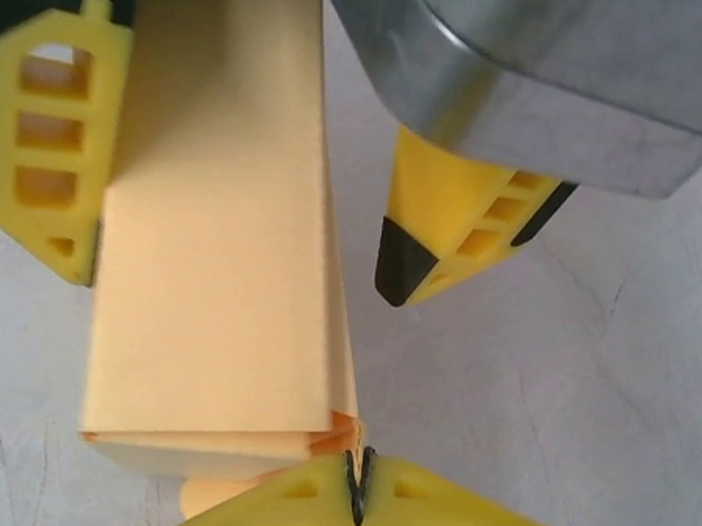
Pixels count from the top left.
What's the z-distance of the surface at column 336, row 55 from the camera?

32.1 centimeters.

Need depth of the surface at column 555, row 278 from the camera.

31.5 centimeters.

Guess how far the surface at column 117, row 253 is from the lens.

10.8 centimeters.

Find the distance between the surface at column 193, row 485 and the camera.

23.7 centimeters.

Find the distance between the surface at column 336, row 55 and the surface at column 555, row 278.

16.1 centimeters.

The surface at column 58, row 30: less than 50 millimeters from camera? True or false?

False.

